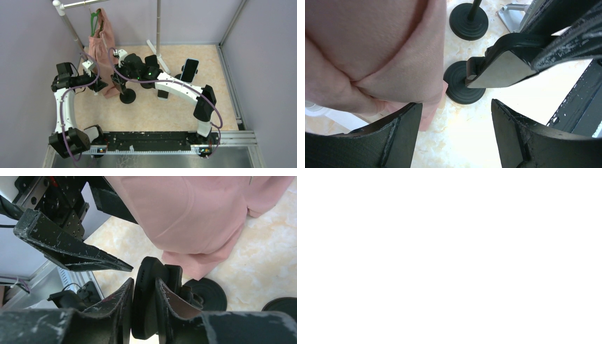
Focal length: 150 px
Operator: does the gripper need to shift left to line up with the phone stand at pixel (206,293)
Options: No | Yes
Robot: No
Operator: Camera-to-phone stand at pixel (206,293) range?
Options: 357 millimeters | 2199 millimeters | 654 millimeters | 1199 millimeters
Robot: 357 millimeters
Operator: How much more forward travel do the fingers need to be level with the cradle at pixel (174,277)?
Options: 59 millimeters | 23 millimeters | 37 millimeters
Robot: 23 millimeters
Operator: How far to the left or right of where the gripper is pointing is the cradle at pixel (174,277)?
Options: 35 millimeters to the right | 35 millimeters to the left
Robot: 35 millimeters to the right
